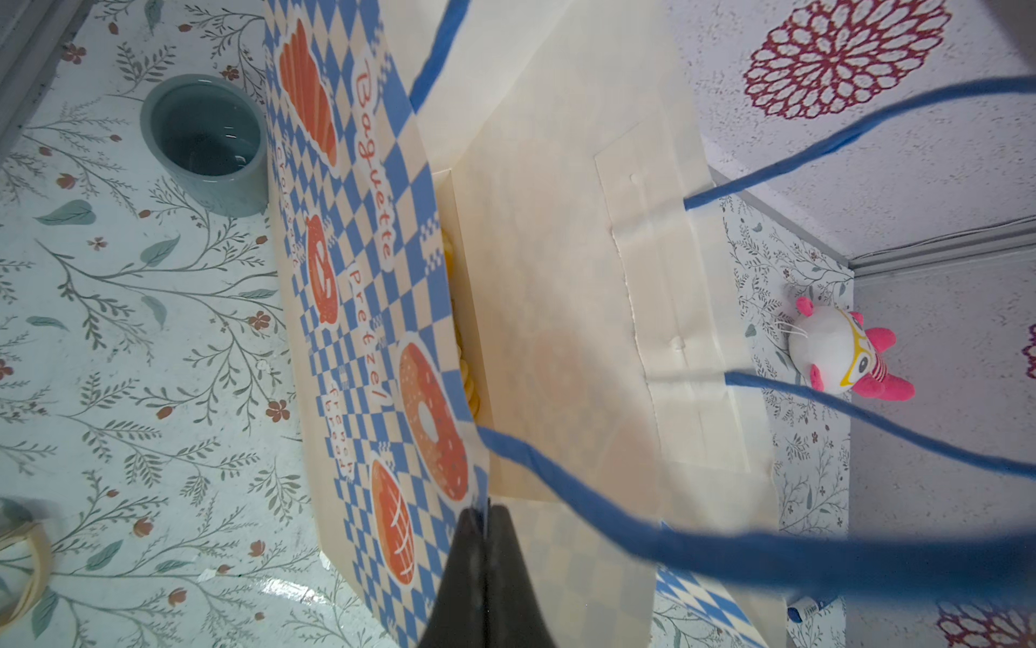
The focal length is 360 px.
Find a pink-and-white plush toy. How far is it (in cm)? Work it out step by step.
Position in the image: (836, 352)
Endpoints: (841, 392), (863, 322)
Apparent span = sqrt((863 - 841)^2 + (392 - 322)^2) = 73 px
Physical span ≈ 10.3 cm
Distance = focal length * physical span / apparent span = 360 * 10.3 / 73 = 50.8 cm
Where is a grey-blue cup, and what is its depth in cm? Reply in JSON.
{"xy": [203, 125], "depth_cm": 29.6}
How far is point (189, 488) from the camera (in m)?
0.293
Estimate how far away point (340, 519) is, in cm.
22.9
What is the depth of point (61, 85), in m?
0.293
